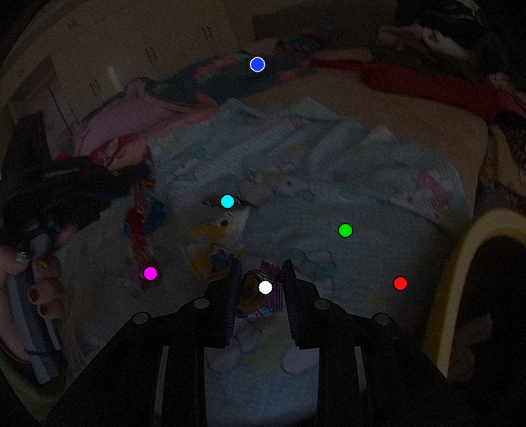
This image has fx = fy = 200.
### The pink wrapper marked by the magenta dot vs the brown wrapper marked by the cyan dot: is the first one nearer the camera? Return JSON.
{"answer": true}

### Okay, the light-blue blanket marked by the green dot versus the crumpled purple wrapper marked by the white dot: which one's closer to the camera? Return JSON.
{"answer": "crumpled purple wrapper"}

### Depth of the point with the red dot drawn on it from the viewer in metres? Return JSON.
{"answer_m": 0.133}

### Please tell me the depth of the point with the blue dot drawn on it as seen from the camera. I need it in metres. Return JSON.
{"answer_m": 0.713}

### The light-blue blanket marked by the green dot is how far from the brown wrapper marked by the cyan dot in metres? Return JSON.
{"answer_m": 0.146}

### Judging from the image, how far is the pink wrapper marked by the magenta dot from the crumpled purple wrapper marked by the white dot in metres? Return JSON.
{"answer_m": 0.134}

